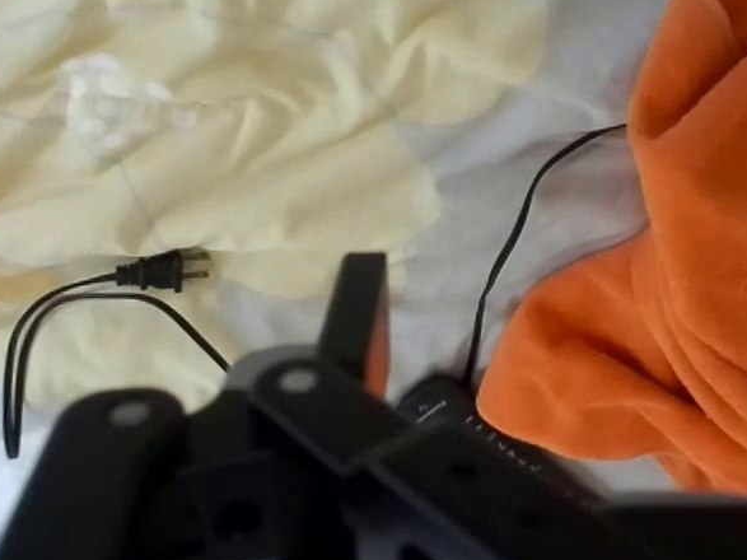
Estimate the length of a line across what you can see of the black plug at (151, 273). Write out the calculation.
Physical size ≈ 5.2 cm
Edges: (115, 278), (207, 266)
Size in the image = √((207 - 115)² + (278 - 266)²) = 93 px
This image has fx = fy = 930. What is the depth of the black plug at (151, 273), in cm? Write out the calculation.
Distance from the camera = focal length · physical size / size in the image = 930 · 5.2 / 93 = 52.0 cm
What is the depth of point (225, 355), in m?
0.577
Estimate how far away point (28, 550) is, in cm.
8.7
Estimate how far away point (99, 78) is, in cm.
47.9
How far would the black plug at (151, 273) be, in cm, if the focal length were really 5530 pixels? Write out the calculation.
Distance from the camera = focal length · physical size / size in the image = 5530 · 5.2 / 93 = 309.2 cm
